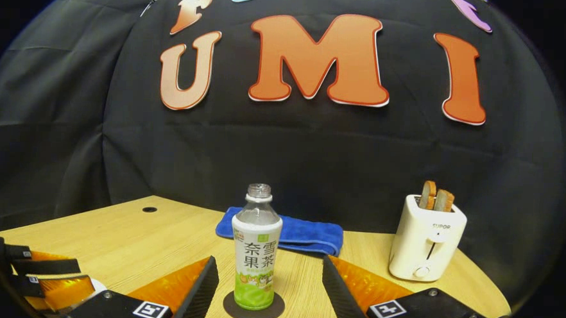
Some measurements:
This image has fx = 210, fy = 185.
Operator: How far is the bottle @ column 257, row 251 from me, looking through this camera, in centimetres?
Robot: 18.7
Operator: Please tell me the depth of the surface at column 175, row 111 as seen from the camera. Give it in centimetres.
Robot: 58.6
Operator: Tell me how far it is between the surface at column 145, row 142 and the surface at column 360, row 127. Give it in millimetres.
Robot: 695
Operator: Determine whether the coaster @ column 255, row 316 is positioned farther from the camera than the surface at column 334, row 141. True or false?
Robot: False.
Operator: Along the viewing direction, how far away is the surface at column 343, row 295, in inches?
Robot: 3.4
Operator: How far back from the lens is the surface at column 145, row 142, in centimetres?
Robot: 61.8
